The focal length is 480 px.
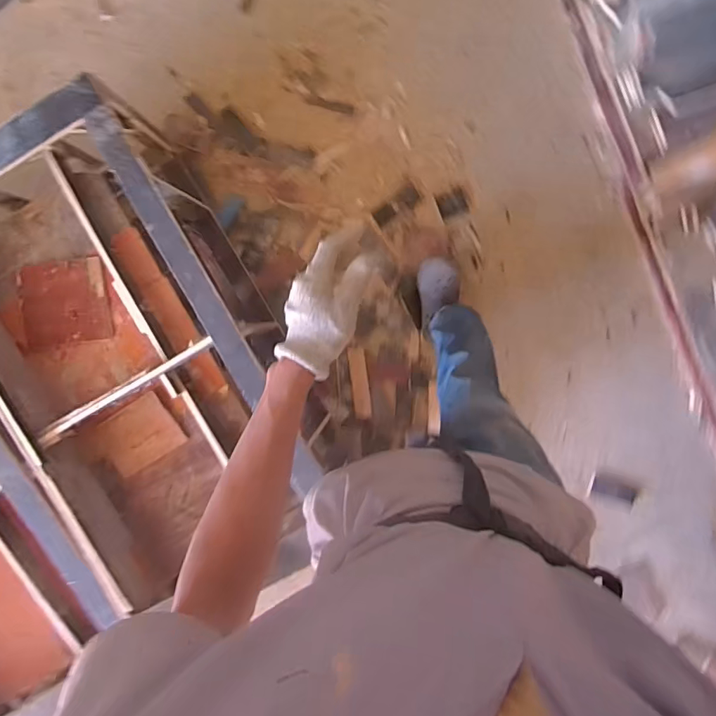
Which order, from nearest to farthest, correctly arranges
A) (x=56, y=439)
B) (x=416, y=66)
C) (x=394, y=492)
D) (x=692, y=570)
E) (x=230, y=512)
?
(x=230, y=512), (x=394, y=492), (x=56, y=439), (x=416, y=66), (x=692, y=570)

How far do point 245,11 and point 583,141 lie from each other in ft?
3.676

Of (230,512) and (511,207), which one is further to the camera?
(511,207)

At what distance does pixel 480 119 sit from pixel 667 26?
0.563 meters

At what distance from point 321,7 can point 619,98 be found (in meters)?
0.922

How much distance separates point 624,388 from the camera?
1601mm

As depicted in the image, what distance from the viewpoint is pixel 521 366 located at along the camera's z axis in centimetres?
157.4

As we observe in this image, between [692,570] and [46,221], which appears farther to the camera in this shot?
[692,570]

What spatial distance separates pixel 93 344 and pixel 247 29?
3.555ft

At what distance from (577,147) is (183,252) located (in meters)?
1.207

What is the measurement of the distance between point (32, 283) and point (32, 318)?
3.75 inches

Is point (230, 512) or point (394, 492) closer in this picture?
point (230, 512)

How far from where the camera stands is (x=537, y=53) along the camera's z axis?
1.469 metres

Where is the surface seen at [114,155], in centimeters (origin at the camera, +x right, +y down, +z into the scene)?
(-53.2, -44.2, 105.5)

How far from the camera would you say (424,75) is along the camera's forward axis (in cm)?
150.4

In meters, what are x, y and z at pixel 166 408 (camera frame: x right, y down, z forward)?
(-0.494, 0.130, 1.245)

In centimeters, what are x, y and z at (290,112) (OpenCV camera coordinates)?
(-20.9, -76.6, 150.5)

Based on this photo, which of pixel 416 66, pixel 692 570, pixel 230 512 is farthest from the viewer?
pixel 692 570

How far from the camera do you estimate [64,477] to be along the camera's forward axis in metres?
1.195

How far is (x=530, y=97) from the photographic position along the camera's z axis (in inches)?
58.55

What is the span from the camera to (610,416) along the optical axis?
63.36 inches

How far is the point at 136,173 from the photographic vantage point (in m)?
1.063

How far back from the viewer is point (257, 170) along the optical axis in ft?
4.977
